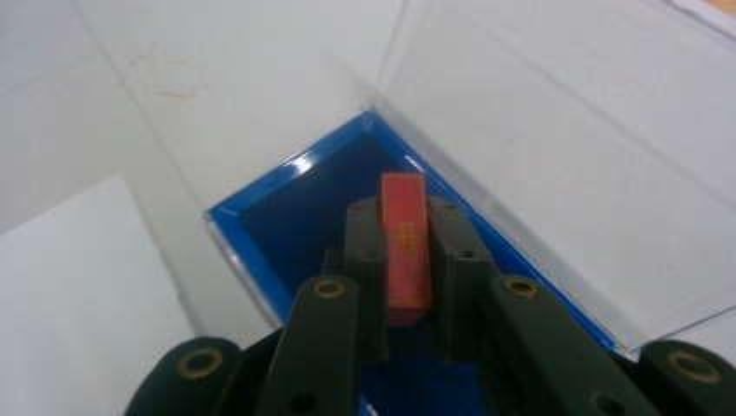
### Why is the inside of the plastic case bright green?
It isn't green; the inside of the case is blue.

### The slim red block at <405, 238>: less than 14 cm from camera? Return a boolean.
true

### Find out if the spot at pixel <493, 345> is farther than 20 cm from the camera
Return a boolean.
false

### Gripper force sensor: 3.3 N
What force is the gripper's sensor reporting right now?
The gripper's force sensor reads 3.3 N.

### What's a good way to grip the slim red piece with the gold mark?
Gently, by its two long sides.

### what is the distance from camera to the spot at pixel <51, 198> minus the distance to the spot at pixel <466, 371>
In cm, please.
about 4.8 cm

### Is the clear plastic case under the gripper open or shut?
The clear plastic case is open.

